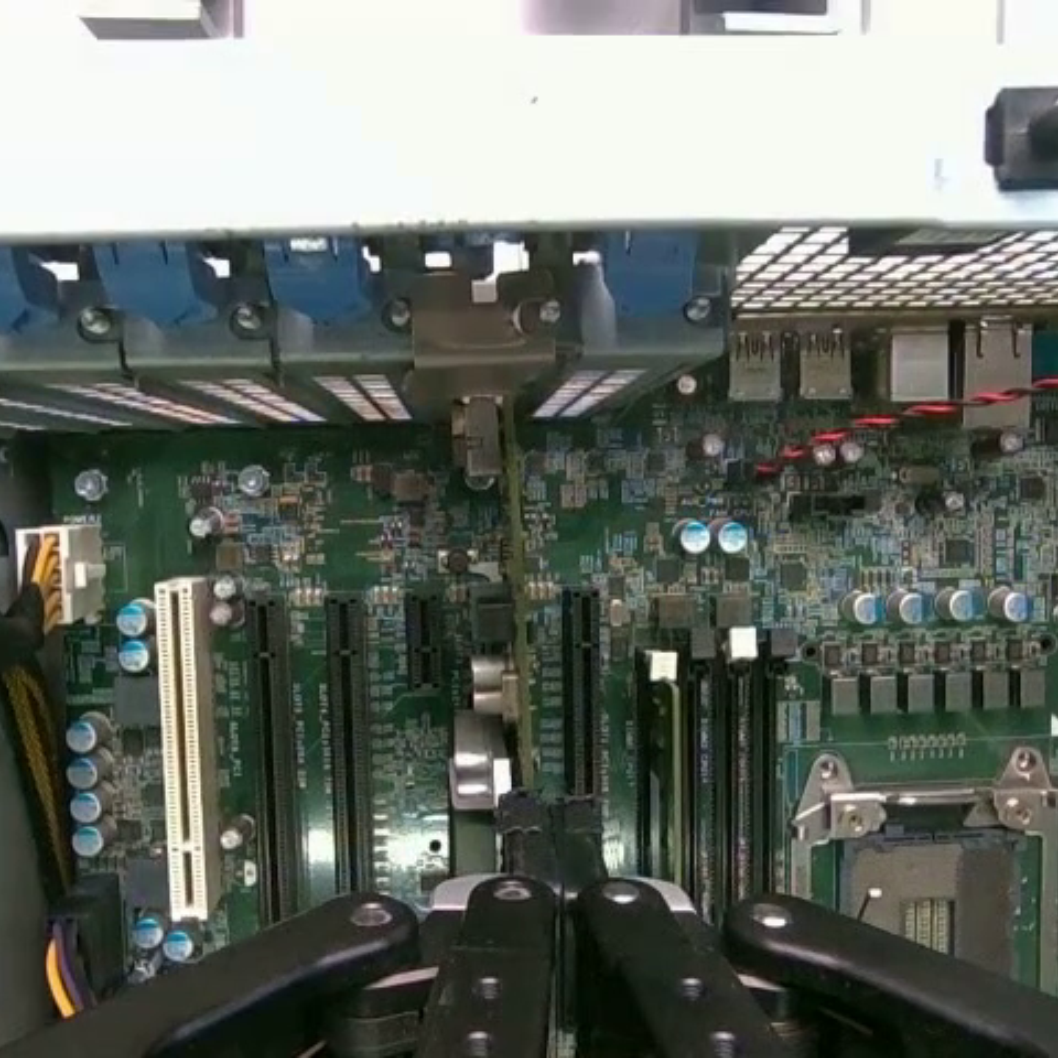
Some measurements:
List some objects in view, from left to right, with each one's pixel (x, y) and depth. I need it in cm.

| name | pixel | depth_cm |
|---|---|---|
| white power connector | [80, 547] | 20.8 |
| silver capacitor | [89, 840] | 21.9 |
| silver capacitor | [89, 805] | 21.9 |
| silver capacitor | [91, 730] | 21.9 |
| silver capacitor | [91, 770] | 21.8 |
| blue plastic clip | [168, 285] | 10.5 |
| white PCI slot | [181, 605] | 21.2 |
| blue plastic clip | [327, 281] | 10.6 |
| black memory module slot | [349, 704] | 22.8 |
| blue plastic clip | [646, 274] | 10.9 |
| silver capacitor | [862, 607] | 22.6 |
| silver capacitor | [907, 607] | 22.5 |
| silver capacitor | [953, 605] | 22.6 |
| silver capacitor | [1008, 605] | 22.7 |

